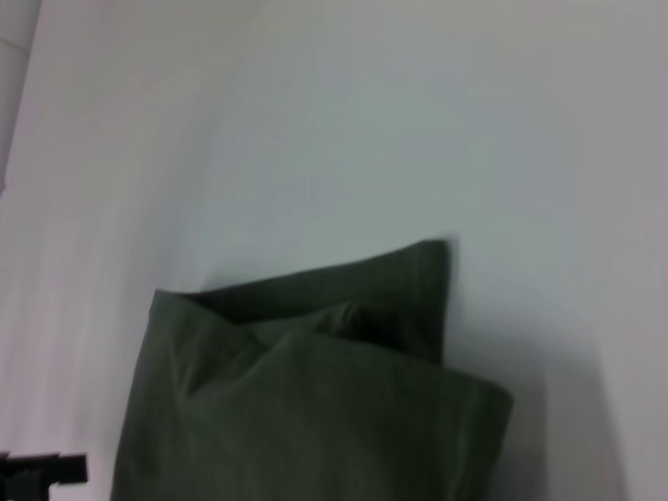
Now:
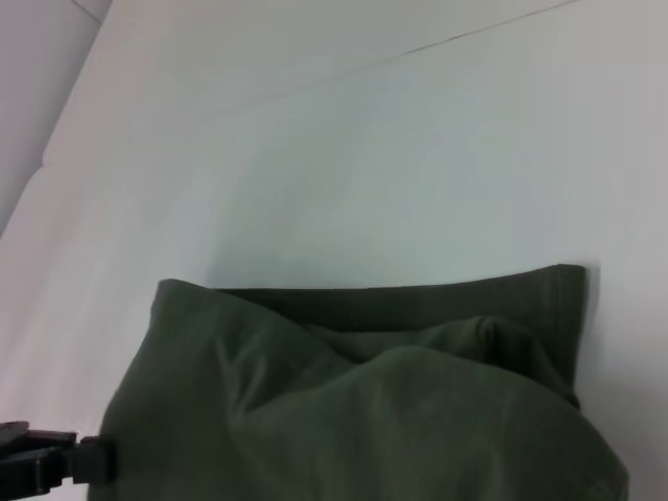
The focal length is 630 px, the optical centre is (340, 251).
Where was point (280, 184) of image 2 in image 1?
[172, 145]
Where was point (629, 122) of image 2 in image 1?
[370, 29]
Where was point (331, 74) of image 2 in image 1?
[196, 47]
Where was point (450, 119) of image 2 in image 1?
[272, 59]
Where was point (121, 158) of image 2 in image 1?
[62, 162]
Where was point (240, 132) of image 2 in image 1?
[141, 112]
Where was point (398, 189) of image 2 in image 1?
[246, 123]
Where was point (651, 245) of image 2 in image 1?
[384, 112]
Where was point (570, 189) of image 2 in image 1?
[342, 88]
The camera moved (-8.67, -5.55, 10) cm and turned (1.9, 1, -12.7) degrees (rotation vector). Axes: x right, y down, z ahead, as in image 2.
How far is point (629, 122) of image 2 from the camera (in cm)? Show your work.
Same point in image 1: (370, 29)
Lens distortion: small
Without the rotation = (370, 29) rotated by (-1.9, -1, 12.7) degrees = (404, 63)
Parallax in x = 404 - 629 = -225 px
Pixels from centre = 404 - 340 = 64 px
Depth = (focal length × move right - pixels from centre × move ahead) / parallax = (630 × (-8.67) - 64 × 10) / (-225) = (-5462.1 - 640) / (-225) = -6102.1 / (-225) = 27.1 cm
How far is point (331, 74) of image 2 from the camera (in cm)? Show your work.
Same point in image 1: (196, 47)
Lens distortion: small
Without the rotation = (196, 47) rotated by (-1.9, -1, 12.7) degrees = (232, 41)
Parallax in x = 232 - 331 = -99 px
Pixels from centre = 232 - 340 = -108 px
Depth = (focal length × move right - pixels from centre × move ahead) / parallax = (630 × (-8.67) - (-108) × 10) / (-99) = (-5462.1 - (-1080)) / (-99) = -4382.1 / (-99) = 44.3 cm
